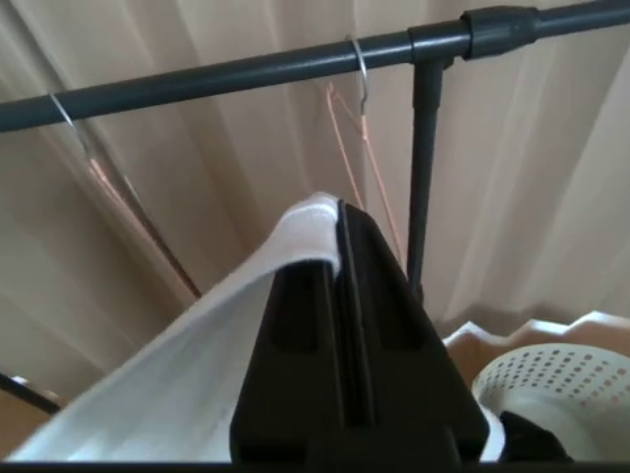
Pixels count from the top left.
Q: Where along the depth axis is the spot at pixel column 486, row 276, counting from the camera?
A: Around 42.3 in.
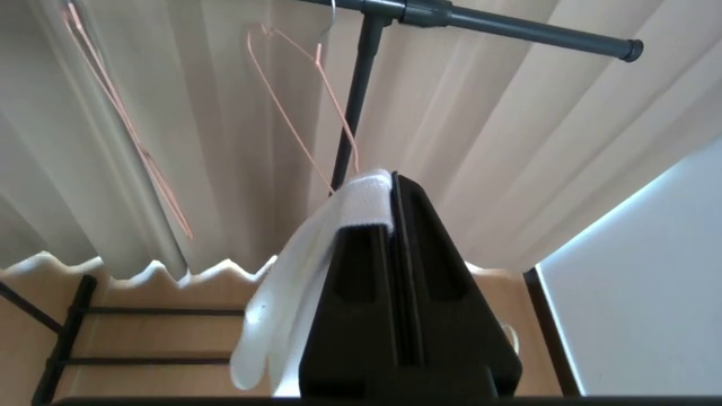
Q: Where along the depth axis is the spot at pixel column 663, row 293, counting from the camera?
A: Around 41.4 in.
